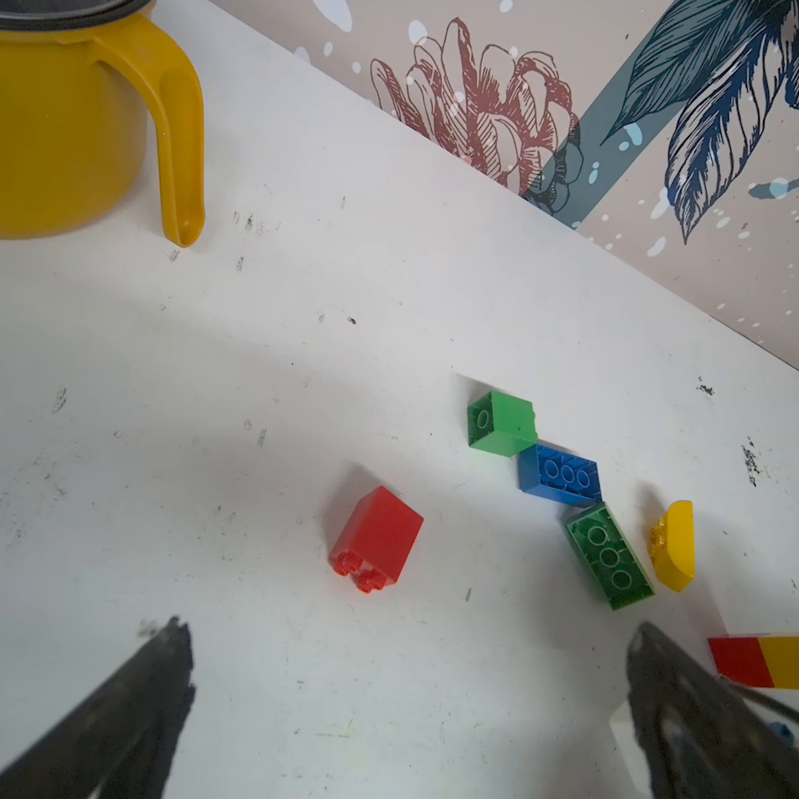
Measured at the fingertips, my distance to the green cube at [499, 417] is 9.2 inches.
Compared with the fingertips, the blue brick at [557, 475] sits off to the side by 4.5 inches right.
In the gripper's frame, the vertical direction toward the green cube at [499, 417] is down.
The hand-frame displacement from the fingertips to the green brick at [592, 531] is 5.5 inches right, 5.9 inches down and 7.5 inches forward.
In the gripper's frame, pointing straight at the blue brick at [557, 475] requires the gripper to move down.
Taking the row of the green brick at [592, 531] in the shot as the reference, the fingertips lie below it.
